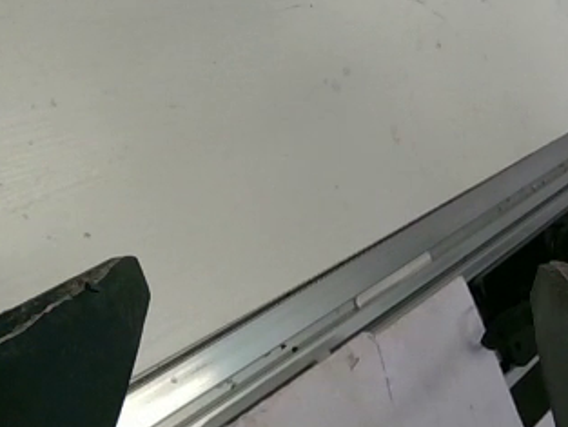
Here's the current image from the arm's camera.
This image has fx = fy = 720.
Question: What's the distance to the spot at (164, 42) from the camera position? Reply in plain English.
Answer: The camera depth at the spot at (164, 42) is 0.392 metres.

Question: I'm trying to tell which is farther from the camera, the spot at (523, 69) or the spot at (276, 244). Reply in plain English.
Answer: Of the spot at (523, 69) and the spot at (276, 244), the one with the larger depth is the spot at (523, 69).

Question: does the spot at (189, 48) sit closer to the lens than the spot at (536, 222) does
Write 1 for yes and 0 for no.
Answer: 1

